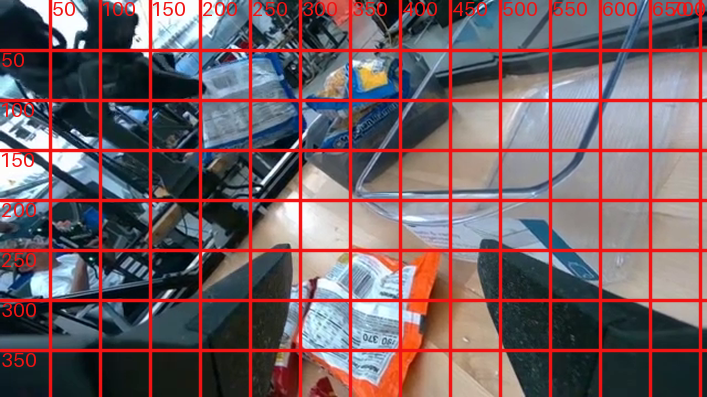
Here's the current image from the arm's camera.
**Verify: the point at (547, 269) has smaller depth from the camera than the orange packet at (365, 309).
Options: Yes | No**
Yes

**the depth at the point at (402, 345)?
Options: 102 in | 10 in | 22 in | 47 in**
10 in

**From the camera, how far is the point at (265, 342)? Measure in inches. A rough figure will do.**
3 in

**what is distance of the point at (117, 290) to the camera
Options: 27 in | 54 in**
27 in

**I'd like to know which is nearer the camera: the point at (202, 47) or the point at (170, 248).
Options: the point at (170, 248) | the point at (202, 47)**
the point at (170, 248)

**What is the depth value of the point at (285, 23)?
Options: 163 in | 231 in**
163 in

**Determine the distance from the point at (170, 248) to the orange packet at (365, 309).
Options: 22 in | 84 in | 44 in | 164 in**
84 in

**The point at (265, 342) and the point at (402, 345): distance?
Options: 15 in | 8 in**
8 in

